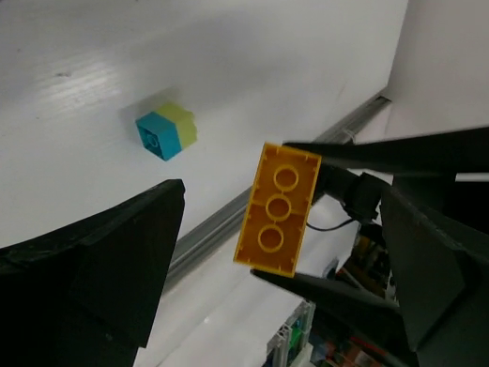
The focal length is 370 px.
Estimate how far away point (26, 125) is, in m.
0.249
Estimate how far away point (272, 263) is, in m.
0.187
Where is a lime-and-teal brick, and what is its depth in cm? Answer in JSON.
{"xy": [166, 130], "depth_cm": 31.5}
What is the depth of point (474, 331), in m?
0.070
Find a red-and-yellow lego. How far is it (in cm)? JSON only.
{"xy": [272, 230], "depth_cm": 19.0}
